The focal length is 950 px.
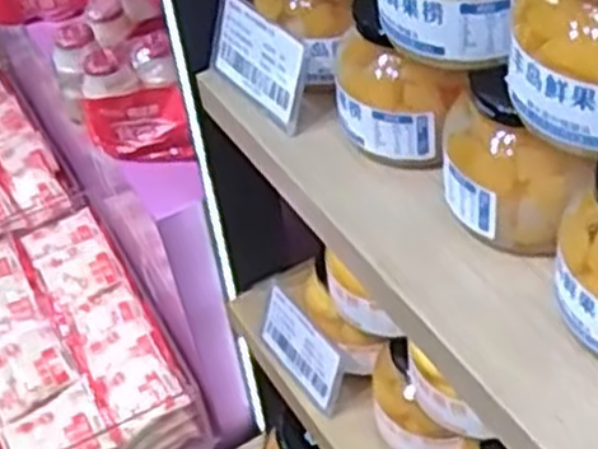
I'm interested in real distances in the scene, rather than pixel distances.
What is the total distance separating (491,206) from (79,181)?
729 millimetres

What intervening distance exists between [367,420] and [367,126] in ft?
0.80

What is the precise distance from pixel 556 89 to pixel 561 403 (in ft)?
0.46

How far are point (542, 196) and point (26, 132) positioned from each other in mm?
865

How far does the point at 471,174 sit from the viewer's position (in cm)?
47.6

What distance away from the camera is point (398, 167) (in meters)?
0.54

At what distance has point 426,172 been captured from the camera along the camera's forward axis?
535mm

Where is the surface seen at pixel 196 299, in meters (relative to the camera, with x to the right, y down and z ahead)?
(-0.086, 0.063, 0.813)

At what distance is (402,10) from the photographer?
1.463 feet

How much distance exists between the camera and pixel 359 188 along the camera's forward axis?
1.776ft

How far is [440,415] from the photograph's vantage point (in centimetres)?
55.2

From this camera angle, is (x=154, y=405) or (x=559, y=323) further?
(x=154, y=405)

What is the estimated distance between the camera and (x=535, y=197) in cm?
46.1

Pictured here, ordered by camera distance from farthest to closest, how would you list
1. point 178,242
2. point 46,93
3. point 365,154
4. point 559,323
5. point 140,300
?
point 46,93
point 140,300
point 178,242
point 365,154
point 559,323

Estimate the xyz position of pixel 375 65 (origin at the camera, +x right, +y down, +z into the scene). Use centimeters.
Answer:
(4.2, -8.8, 51.7)

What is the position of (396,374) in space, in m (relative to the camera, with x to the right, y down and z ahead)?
(0.065, 0.099, 0.632)

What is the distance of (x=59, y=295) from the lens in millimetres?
992

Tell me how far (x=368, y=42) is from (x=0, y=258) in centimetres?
64.6

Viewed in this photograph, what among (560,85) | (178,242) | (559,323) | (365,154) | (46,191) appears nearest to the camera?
(560,85)

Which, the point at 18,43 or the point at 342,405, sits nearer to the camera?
the point at 342,405

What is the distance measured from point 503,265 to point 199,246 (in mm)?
342

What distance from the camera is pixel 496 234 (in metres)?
0.48

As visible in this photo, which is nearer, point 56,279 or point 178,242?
point 178,242
